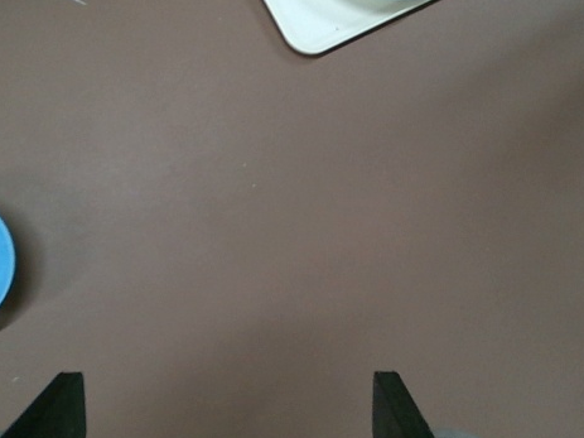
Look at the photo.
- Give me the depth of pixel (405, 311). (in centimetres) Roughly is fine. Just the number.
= 57
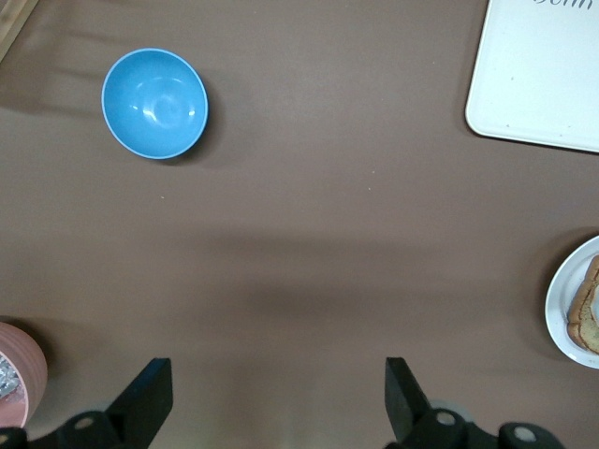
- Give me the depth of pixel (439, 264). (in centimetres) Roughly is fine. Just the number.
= 55
